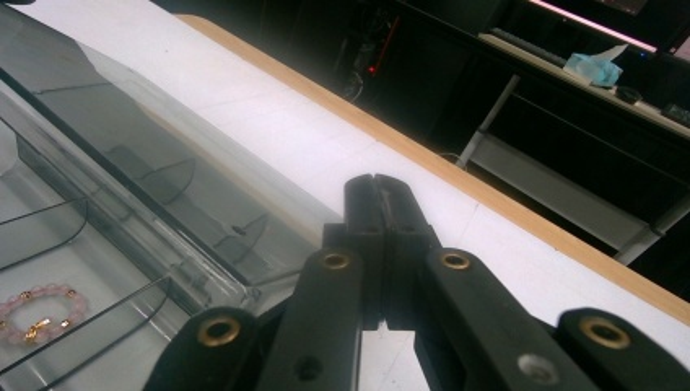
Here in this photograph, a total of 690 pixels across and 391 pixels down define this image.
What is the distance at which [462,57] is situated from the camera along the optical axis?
1443mm

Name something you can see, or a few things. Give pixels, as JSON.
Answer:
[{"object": "bracelet", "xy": [44, 315]}, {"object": "box", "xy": [122, 181]}]

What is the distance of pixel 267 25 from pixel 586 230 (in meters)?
1.51

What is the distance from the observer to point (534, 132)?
142.4 cm

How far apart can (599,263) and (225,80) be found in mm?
434

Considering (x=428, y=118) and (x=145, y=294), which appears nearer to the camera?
(x=145, y=294)

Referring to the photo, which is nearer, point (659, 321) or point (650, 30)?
point (659, 321)

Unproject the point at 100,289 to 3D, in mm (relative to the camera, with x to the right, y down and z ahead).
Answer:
(-108, 41, 155)

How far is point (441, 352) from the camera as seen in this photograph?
65mm

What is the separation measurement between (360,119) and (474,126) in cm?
121.6

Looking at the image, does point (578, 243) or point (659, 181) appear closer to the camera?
point (578, 243)

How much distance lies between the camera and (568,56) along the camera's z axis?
1.30 meters

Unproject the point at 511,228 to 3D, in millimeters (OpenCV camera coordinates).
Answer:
(154, 31, 324)

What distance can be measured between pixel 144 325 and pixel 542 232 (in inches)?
14.95

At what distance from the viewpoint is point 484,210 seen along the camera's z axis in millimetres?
334

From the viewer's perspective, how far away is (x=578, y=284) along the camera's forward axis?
288 mm

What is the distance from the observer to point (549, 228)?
39.2cm

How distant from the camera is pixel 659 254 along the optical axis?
1.32 metres
